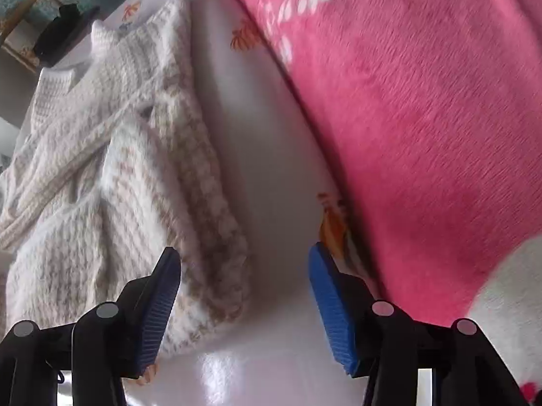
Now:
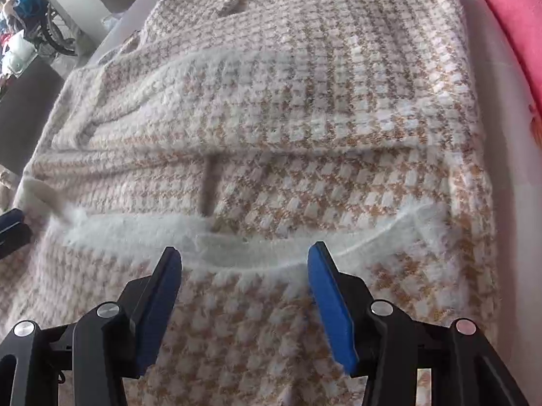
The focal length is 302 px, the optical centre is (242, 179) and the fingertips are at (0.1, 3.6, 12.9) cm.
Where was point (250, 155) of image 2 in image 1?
[86, 163]
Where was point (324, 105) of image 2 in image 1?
[107, 115]
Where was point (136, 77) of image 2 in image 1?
[32, 159]
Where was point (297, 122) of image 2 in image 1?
[93, 131]
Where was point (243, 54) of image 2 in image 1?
[72, 112]
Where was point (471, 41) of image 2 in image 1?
[193, 22]
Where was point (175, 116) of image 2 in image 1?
[46, 164]
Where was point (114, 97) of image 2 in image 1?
[24, 176]
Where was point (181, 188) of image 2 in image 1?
[61, 201]
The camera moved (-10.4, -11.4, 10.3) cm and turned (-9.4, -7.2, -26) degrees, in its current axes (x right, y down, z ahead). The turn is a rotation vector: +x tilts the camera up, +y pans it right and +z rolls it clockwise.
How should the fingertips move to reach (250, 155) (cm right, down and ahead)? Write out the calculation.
Match in image 1: (86, 163)
Lens distortion: too large to triangulate
Estimated depth ~ 20.2 cm
Right of the camera = (x - centre x) * depth / focal length = (250 - 242) * 20.2 / 302 = 0.5 cm
Down from the camera = (y - centre y) * depth / focal length = (155 - 179) * 20.2 / 302 = -1.6 cm
Offset = (right, down, depth) - fingertips = (0.5, -1.6, 20.2) - (0.1, 3.6, 12.9) = (0.4, -5.2, 7.3) cm
Is that point where the fingertips would close? no
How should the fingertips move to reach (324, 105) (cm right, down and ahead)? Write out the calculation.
Match in image 1: (107, 115)
Lens distortion: too large to triangulate
Estimated depth ~ 17.9 cm
Right of the camera ~ 5.1 cm
Down from the camera ~ -4.6 cm
Offset = (right, down, depth) - fingertips = (5.1, -4.6, 17.9) - (0.1, 3.6, 12.9) = (5.0, -8.2, 5.0) cm
Is that point where the fingertips would close? no
